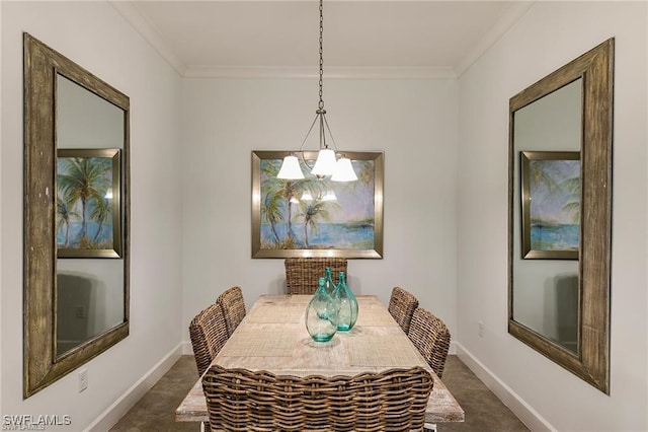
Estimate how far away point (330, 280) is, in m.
2.29
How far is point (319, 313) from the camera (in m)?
2.06
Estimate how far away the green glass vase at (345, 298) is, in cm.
222.2
